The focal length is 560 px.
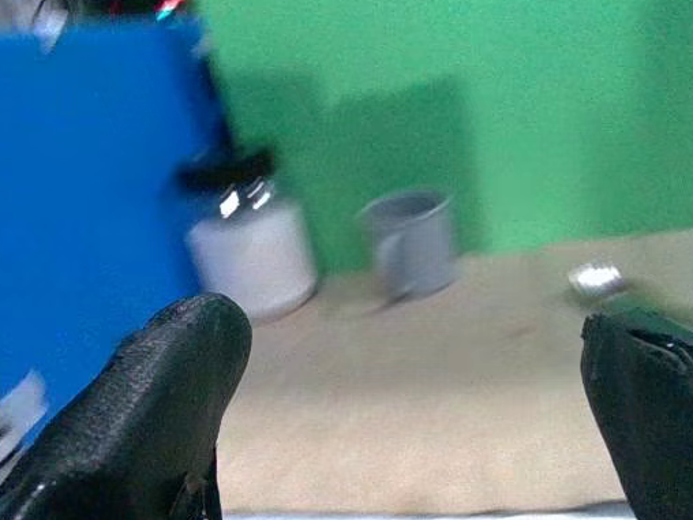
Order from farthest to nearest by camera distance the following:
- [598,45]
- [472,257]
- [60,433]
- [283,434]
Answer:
[472,257], [598,45], [283,434], [60,433]

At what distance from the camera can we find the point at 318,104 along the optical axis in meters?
0.537

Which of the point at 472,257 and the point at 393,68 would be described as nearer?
the point at 393,68

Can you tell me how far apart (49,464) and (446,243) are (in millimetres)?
470

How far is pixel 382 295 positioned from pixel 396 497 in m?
0.253

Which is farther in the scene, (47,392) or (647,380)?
(47,392)

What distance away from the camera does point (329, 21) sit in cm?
50.4

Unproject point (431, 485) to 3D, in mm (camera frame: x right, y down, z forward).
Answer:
(47, 125, 298)

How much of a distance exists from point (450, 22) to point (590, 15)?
116 mm

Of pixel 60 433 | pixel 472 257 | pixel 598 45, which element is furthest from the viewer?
pixel 472 257

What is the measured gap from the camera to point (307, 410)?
38.9cm

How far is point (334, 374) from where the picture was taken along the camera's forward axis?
16.65 inches

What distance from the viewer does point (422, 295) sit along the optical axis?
0.512m

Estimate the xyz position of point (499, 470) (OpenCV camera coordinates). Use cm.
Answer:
(8.5, 11.6, 29.7)

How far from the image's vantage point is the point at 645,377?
78 mm

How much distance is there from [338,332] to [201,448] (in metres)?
0.408

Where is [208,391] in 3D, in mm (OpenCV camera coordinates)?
(-20, 19, 82)

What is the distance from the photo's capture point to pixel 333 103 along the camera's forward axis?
533 mm

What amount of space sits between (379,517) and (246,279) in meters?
0.287

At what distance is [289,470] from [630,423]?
285 mm

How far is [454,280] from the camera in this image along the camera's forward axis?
1.731 ft

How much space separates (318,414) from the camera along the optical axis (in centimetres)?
38.1

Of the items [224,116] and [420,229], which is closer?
[420,229]
